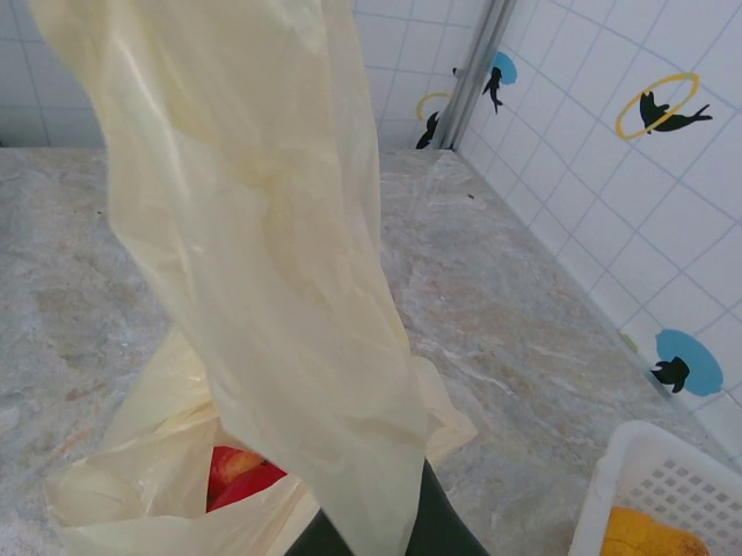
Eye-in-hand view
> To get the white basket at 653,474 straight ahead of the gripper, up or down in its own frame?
down
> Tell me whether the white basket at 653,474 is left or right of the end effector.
right
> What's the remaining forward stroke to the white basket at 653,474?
19.6 centimeters
